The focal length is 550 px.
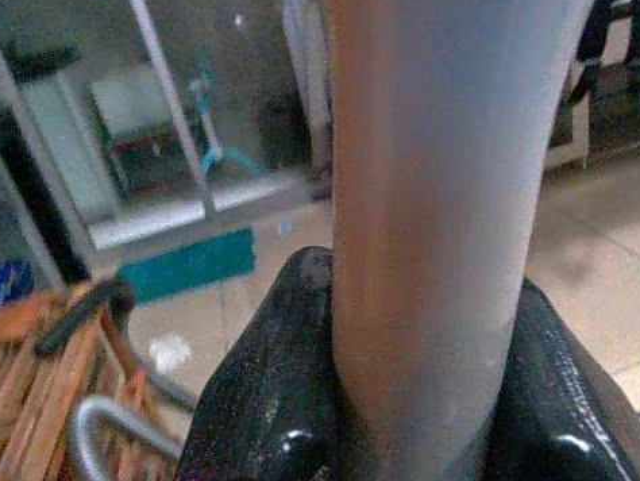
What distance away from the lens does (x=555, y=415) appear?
55 mm

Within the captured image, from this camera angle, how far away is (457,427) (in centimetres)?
6.1

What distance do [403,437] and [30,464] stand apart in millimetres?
645

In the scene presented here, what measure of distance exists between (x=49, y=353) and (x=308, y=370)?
0.76 m

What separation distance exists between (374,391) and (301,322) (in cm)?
1.2

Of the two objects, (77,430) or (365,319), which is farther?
(77,430)

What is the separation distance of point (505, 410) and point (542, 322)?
0.01 m

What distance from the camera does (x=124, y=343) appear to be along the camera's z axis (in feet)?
3.08

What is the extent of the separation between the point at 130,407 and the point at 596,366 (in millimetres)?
911

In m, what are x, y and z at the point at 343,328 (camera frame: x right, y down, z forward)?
(0.003, 0.010, 0.062)

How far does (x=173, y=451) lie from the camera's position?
0.83 m

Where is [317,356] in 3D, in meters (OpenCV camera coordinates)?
(0.000, 0.013, 0.063)

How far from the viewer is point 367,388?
0.06m

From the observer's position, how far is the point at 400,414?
61 mm

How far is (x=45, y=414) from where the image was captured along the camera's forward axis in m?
0.65

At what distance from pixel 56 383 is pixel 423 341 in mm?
741

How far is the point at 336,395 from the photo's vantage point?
0.07 metres

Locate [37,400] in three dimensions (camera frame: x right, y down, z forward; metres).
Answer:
(-0.335, 0.189, 0.673)

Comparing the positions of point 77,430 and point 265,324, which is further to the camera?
point 77,430

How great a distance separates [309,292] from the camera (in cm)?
6.8
